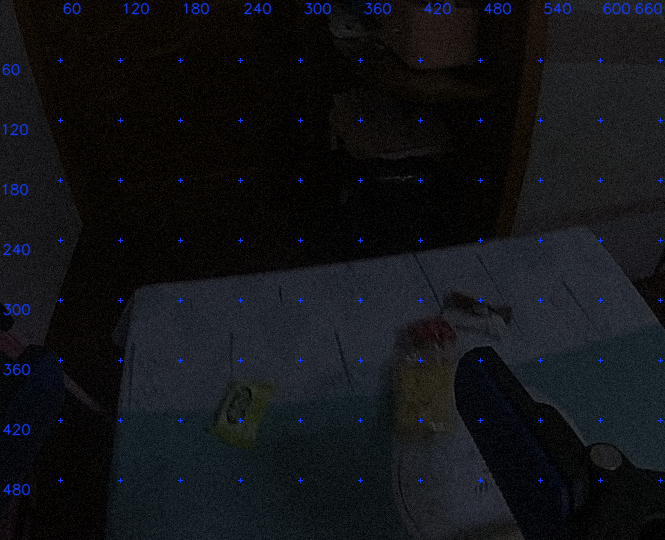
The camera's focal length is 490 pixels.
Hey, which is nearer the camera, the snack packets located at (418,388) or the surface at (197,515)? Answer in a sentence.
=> Between the snack packets located at (418,388) and the surface at (197,515), the one more in the foreground is the surface at (197,515).
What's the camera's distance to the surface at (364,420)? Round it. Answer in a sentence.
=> The camera is separated from the surface at (364,420) by 46 centimeters.
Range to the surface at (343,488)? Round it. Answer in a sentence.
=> From where the picture was taken, the surface at (343,488) is about 41 centimeters away.
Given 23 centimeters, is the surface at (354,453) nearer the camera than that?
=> no
